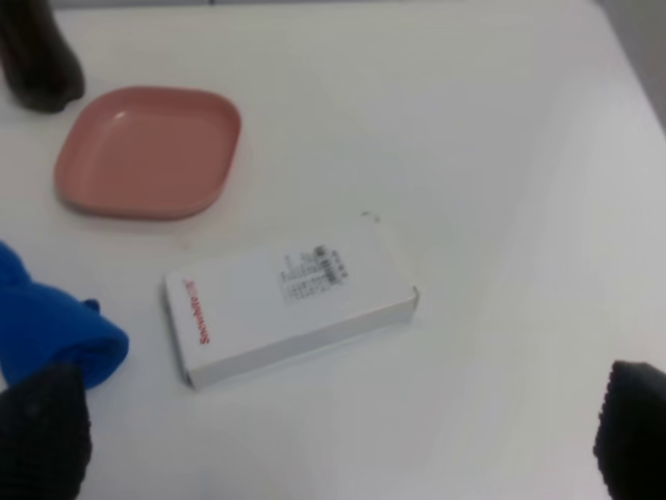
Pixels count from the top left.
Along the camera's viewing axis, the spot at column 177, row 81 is 0.561 m out.
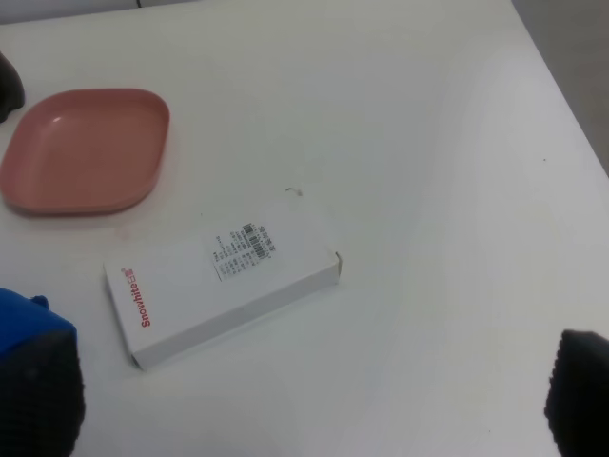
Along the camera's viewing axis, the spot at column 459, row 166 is 0.474 m out.
